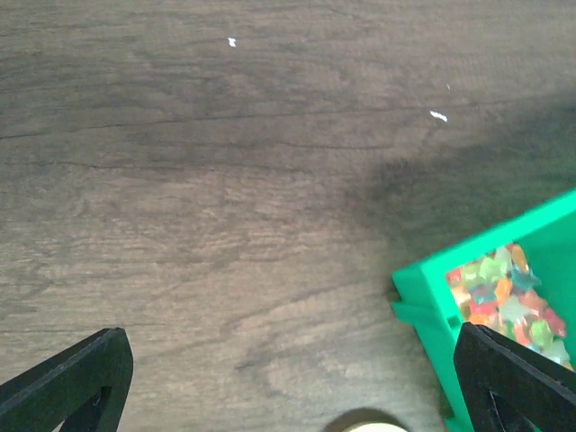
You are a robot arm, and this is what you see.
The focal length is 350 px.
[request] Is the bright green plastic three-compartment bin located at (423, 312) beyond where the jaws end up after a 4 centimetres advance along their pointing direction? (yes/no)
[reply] Yes.
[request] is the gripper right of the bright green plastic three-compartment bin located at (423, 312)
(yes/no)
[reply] No.
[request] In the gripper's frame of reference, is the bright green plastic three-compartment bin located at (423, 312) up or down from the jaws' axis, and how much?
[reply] 7.3 centimetres down.
